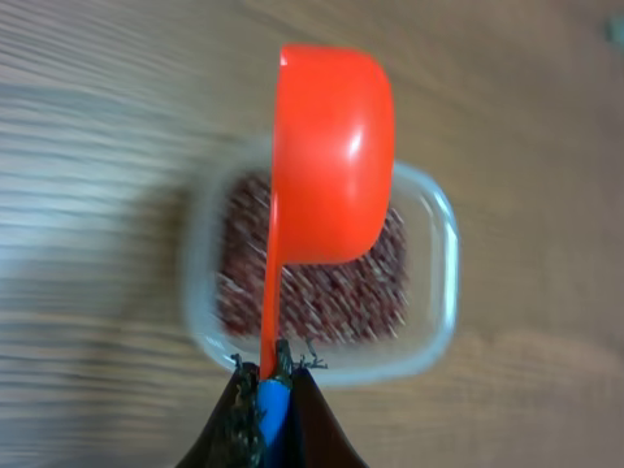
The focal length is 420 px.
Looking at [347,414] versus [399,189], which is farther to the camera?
[347,414]

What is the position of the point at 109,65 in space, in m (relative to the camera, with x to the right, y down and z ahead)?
(-0.113, -0.094, 0.228)

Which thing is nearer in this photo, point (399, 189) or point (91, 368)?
point (91, 368)

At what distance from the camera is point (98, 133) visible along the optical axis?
0.730 feet

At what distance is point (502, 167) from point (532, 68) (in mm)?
122

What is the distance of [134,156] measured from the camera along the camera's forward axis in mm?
232

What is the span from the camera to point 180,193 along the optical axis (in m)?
0.245

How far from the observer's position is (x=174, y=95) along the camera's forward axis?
0.808 feet

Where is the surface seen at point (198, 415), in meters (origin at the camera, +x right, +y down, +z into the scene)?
(-0.067, 0.106, 0.243)

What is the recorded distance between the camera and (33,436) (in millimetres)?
199

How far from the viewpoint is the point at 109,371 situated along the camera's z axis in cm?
21.9

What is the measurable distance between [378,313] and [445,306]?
3.9 cm

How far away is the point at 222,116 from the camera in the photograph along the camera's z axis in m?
0.262

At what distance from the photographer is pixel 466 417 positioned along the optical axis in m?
0.362

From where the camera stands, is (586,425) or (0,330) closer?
(0,330)

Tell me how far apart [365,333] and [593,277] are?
35.6 cm

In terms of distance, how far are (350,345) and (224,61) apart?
19.3 centimetres

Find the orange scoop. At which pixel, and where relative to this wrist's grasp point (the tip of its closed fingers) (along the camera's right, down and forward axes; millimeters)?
[325,148], offset (10, -55, 9)
